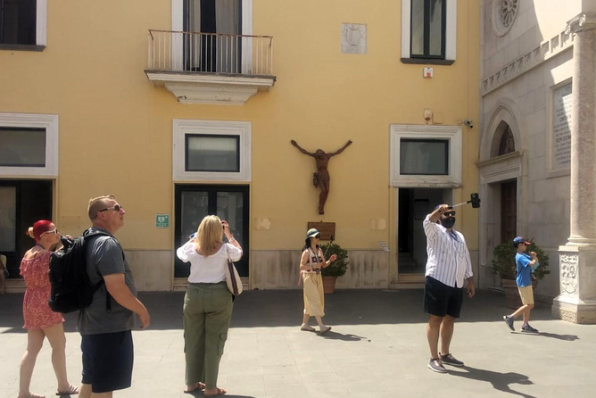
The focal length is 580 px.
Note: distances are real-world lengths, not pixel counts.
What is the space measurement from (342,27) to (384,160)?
336 cm

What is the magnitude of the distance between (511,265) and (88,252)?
28.7 feet

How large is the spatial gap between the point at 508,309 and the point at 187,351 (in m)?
7.20

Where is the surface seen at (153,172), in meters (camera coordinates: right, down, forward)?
(-3.31, -0.60, 13.39)

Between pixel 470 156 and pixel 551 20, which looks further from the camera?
pixel 470 156

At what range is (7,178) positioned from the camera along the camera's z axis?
520 inches

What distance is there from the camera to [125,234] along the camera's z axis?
1328 centimetres

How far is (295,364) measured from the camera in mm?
6822

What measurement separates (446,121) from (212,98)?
5.70 m

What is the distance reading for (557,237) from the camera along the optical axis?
11105mm

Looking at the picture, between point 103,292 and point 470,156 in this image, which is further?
point 470,156

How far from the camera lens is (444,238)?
20.8ft

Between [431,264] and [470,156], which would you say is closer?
[431,264]

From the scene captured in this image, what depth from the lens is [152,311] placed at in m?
10.7

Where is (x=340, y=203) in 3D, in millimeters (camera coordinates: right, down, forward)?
(1010, 117, 13883)

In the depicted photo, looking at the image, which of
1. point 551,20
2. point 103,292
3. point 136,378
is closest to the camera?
point 103,292

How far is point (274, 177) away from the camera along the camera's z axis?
13.7 m

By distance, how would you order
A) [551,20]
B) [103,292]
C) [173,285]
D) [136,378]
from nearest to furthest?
[103,292], [136,378], [551,20], [173,285]

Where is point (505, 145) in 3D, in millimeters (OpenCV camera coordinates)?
(4897, -1274, 13708)

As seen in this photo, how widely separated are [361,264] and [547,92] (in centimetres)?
556

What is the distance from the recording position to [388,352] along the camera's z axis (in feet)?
24.1

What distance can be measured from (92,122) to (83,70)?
1.19 metres

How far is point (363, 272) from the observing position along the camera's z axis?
13.9m
